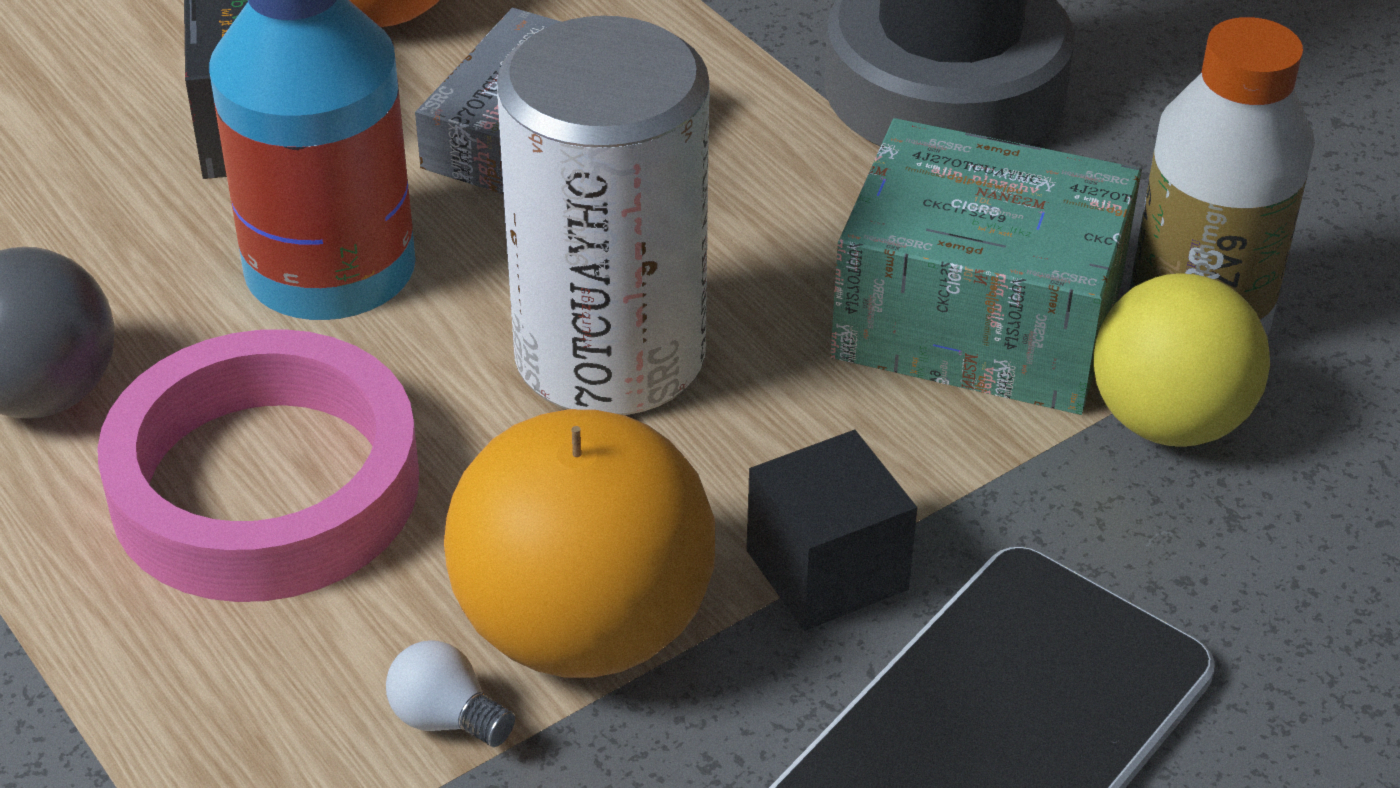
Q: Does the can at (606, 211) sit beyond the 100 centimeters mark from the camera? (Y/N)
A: N
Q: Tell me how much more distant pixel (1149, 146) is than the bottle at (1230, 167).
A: 14.3 centimeters
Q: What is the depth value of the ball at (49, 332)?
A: 74.6 centimeters
